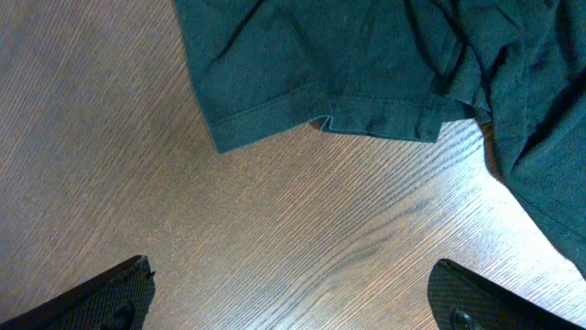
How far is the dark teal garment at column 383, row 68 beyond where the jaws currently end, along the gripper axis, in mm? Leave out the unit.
134
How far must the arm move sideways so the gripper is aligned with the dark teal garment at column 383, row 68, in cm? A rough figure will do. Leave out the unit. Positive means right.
6
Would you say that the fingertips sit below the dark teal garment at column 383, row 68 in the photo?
yes
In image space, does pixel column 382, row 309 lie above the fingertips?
no
